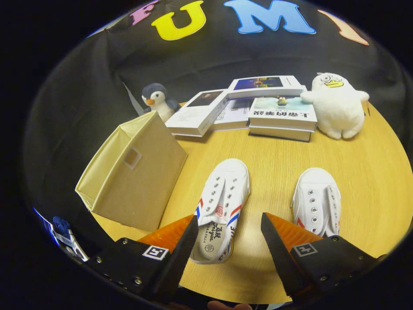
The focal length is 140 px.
Prompt: Which one is closer up, the surface at (x=235, y=60) or the white duck toy at (x=337, y=105)?
a) the white duck toy at (x=337, y=105) b) the surface at (x=235, y=60)
Response: a) the white duck toy at (x=337, y=105)

Prompt: Which one is closer up, the penguin toy at (x=158, y=101) or the storage box at (x=134, y=177)?
a) the storage box b) the penguin toy
Response: a) the storage box

Prompt: Which one is closer up, the surface at (x=133, y=215) or the surface at (x=314, y=198)?
a) the surface at (x=133, y=215) b) the surface at (x=314, y=198)
Response: b) the surface at (x=314, y=198)

Prompt: Which one is closer up, the surface at (x=182, y=122) or the surface at (x=120, y=215)?
a) the surface at (x=182, y=122) b) the surface at (x=120, y=215)
Response: b) the surface at (x=120, y=215)

